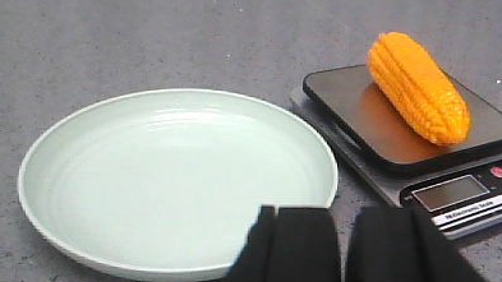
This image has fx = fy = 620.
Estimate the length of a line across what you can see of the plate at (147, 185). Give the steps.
Real size ≈ 19.0 cm
Edges: (18, 185), (336, 185)
Size in pixels = 336 − 18 = 318 px
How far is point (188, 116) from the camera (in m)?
0.48
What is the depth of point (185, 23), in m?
0.67
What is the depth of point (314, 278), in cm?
9.2
